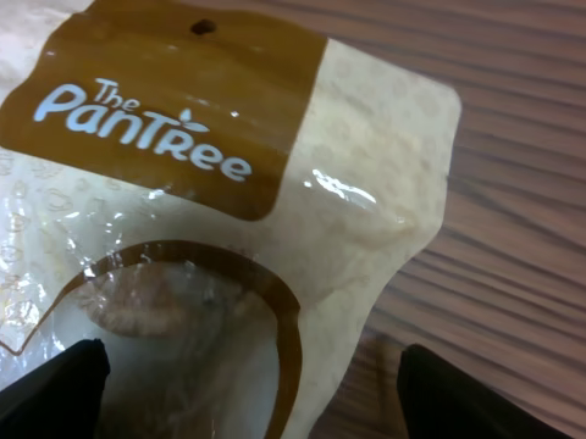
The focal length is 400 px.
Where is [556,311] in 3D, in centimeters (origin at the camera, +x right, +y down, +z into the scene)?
(7.3, 2.6, 11.8)

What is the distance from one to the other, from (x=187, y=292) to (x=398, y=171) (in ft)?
0.218

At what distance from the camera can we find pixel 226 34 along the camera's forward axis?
0.371ft

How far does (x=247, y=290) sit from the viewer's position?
0.103 meters

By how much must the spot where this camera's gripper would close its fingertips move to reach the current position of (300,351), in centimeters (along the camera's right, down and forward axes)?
(1.1, 0.1, 1.3)

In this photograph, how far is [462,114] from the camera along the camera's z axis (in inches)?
4.82

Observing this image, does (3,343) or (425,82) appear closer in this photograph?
(3,343)

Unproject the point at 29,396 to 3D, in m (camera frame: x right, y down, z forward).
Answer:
(-0.044, 0.030, 0.062)

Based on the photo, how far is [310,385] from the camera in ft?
0.355

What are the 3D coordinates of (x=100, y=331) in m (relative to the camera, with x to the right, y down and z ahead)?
(-0.048, 0.028, 0.095)

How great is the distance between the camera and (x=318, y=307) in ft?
0.357

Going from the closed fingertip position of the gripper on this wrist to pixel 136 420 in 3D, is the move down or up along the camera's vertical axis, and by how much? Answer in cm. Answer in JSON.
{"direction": "down", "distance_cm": 1.7}

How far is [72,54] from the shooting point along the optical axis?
101 millimetres

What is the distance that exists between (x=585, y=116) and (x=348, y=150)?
0.074 metres

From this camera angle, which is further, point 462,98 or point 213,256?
point 462,98

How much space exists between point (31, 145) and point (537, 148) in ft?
0.461

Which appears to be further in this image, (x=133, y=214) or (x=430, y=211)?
(x=430, y=211)

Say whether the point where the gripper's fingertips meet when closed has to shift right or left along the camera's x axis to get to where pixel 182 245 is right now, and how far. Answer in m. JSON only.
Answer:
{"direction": "left", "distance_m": 0.019}

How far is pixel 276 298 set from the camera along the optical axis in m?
0.105

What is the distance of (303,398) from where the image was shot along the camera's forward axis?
0.353 feet

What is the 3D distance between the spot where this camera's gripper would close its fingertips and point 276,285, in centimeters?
2.0

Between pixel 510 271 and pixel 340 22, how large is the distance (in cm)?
8.9

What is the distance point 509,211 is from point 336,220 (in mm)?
53

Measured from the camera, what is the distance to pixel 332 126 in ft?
0.357
